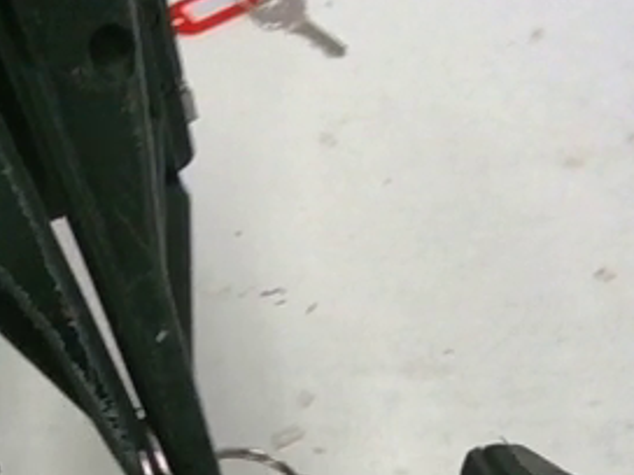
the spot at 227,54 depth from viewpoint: 47.2 cm
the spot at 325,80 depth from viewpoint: 46.5 cm
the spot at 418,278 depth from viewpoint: 40.1 cm
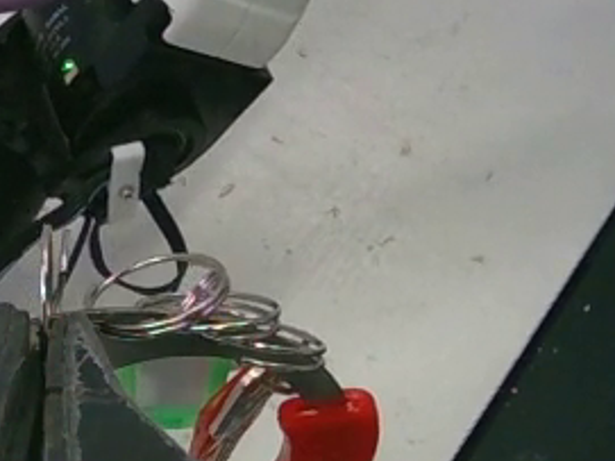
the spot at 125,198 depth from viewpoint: 33.3 cm
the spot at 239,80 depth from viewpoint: 33.3 cm
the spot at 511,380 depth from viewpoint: 47.2 cm
